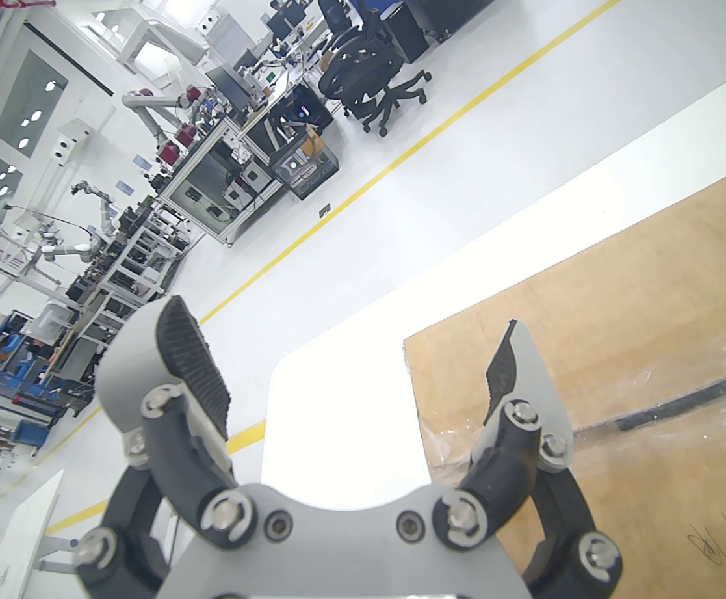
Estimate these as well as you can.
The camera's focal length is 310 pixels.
Let me know the depth of the spot at (13, 373). Round it.
13 ft
What's the z-distance of the spot at (62, 36) from the camera? Round it.
15 ft
Is the distance from the camera to the light grey palm plate at (340, 546) smaller than the distance from the camera to the spot at (596, 43)?
Yes
Who is nearer to the camera, the spot at (88, 514) or the spot at (561, 164)?
The spot at (561, 164)
Can you measure the light grey palm plate at (340, 546) to the spot at (596, 43)? Round it.
8 ft
From the camera, how far is the spot at (280, 170)? Round it.
9 ft
Find the depth of the spot at (593, 128). Round it.
4 ft
